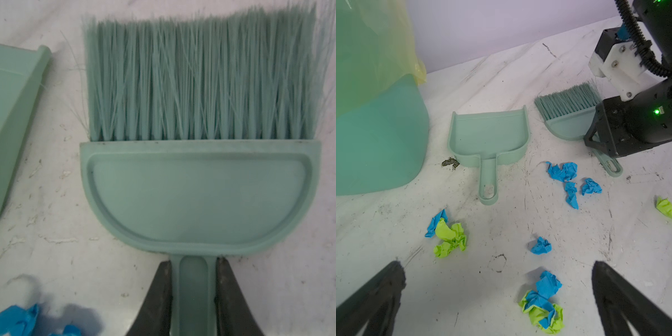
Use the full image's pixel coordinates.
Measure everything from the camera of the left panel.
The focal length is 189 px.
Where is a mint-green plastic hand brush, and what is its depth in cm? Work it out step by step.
Pixel: (199, 192)
Edge pixels: (81, 165), (319, 172)
Size in the image = √((319 - 81)² + (172 - 165)²) = 238 px
Physical size ≈ 11.9 cm
Depth = focal length · physical size / size in the image = 189 · 11.9 / 238 = 9.4 cm
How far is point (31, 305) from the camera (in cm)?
10.6
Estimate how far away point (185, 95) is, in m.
0.10
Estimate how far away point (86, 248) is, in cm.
10.6
